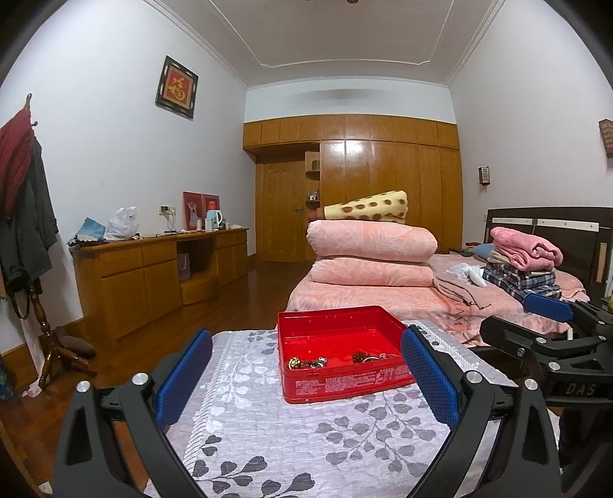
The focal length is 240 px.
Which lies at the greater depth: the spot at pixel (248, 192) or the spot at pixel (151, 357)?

the spot at pixel (248, 192)

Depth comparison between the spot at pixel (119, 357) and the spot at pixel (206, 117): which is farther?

the spot at pixel (206, 117)

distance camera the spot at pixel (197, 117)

approx. 7.5 feet

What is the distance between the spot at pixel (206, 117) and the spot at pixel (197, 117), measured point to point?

approx. 0.7 feet

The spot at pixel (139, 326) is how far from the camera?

approx. 4.3 feet

